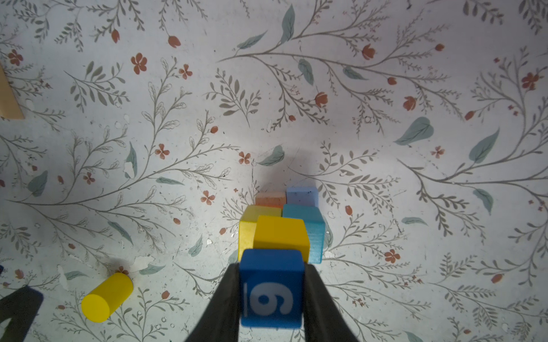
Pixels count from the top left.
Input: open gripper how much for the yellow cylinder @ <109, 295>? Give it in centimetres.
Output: About 2.8 centimetres, judging by the image.
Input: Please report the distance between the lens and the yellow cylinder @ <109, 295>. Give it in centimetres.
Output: Maybe 19.2 centimetres.
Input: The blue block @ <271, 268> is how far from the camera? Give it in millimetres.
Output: About 83 millimetres.
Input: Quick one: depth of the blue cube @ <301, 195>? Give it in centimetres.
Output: Somewhere near 17.3 centimetres.
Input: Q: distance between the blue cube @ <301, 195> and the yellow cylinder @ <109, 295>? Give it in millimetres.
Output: Straight line: 214 millimetres.
